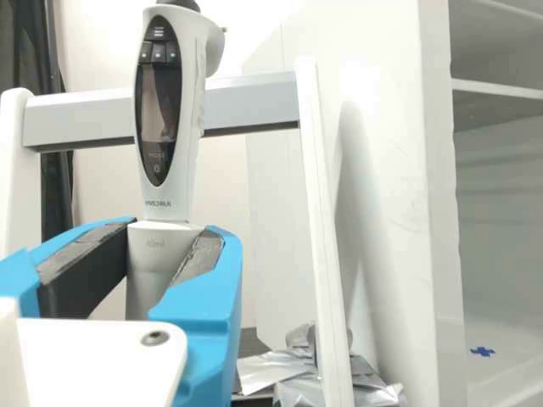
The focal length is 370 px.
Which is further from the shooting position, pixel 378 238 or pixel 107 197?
pixel 107 197

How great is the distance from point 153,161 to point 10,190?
0.270m

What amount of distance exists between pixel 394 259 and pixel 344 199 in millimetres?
81

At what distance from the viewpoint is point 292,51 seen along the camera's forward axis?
17.16 inches

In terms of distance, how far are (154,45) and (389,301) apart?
0.281 metres

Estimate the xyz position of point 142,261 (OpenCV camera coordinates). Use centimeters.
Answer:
(-4.5, 2.0, 12.5)

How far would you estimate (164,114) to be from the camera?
11.7 centimetres

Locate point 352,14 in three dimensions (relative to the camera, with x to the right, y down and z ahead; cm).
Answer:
(7.0, -17.0, 33.6)

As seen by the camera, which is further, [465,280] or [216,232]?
[465,280]

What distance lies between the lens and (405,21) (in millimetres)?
285

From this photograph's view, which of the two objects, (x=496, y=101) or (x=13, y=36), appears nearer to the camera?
(x=496, y=101)

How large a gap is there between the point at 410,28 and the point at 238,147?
2.859ft

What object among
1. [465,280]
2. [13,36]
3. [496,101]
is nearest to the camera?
[496,101]

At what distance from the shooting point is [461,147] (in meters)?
0.577

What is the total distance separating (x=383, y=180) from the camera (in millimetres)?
314

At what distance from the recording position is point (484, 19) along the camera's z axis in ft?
1.239

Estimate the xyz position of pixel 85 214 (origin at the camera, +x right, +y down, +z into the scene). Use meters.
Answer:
(-0.558, 0.032, 1.099)

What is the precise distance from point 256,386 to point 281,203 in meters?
0.228

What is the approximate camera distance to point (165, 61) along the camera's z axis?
0.112 metres

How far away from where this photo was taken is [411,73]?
0.927 feet

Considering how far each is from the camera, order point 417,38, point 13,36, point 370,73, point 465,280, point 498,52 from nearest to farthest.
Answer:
point 417,38
point 370,73
point 498,52
point 465,280
point 13,36

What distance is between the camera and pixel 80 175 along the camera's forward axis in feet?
3.540

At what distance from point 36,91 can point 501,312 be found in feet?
3.820
